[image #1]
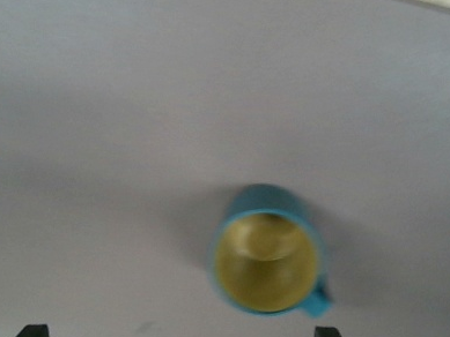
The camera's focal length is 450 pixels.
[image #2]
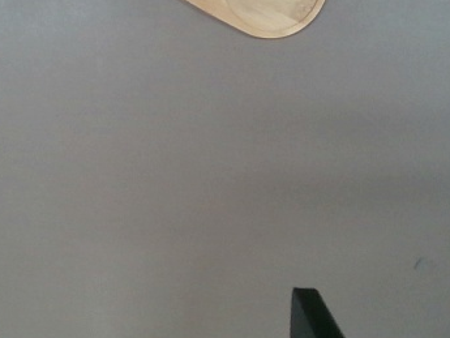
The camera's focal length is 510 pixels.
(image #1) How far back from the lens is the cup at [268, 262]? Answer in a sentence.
The image puts the cup at [268, 262] at a depth of 15.9 in.
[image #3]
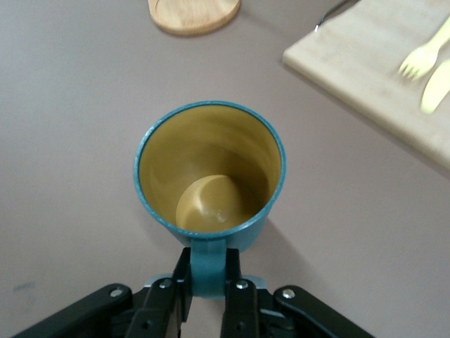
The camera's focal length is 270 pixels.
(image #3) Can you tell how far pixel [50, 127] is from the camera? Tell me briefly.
The distance from the camera to pixel [50, 127] is 13.3 in.
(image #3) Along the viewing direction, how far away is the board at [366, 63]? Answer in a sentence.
From the look of it, the board at [366, 63] is 11.9 in from the camera.
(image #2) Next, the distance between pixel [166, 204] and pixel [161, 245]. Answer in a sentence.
The actual distance between pixel [166, 204] and pixel [161, 245] is close to 2.3 in.
